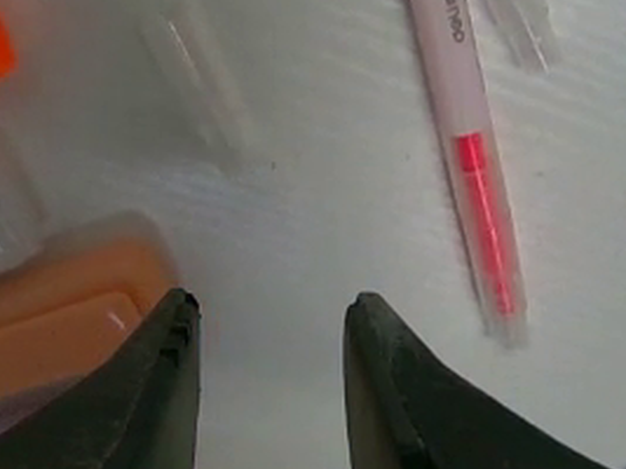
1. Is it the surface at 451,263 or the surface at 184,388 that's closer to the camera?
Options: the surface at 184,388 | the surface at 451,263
the surface at 184,388
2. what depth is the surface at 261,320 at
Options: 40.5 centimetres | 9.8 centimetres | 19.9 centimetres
19.9 centimetres
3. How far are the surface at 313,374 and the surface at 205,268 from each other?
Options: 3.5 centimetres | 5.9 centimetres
3.5 centimetres
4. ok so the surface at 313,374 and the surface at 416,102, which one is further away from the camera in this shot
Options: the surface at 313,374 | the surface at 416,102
the surface at 313,374
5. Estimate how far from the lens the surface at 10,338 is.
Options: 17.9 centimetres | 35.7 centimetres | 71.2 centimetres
17.9 centimetres
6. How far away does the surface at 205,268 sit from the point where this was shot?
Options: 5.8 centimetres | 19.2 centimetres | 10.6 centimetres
19.2 centimetres
